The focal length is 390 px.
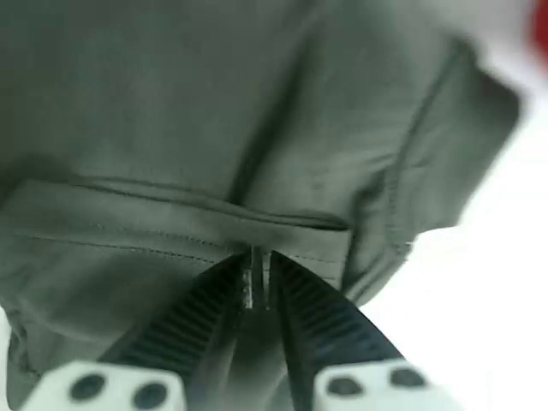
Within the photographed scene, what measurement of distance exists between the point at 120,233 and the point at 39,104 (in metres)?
0.048

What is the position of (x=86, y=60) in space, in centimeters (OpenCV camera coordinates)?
(-6.0, -4.4, 11.7)

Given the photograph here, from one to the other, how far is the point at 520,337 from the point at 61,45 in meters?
0.199

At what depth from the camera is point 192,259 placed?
0.462ft

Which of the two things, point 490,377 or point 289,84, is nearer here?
point 289,84

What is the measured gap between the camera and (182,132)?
0.127 m

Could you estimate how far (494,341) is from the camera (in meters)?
0.161

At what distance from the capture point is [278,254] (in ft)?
0.425

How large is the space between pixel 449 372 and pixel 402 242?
0.074m

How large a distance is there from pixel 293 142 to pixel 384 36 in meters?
0.041

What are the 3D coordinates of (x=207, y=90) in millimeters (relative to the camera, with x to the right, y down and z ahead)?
(-24, -36, 122)

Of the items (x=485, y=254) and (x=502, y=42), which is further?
(x=485, y=254)

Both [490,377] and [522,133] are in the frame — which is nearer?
[522,133]

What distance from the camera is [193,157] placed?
131 millimetres

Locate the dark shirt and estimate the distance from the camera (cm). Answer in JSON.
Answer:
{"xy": [171, 103], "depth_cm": 12.3}

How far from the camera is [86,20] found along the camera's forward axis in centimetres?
11.3

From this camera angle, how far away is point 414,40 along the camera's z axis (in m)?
0.113

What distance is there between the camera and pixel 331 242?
0.139 meters
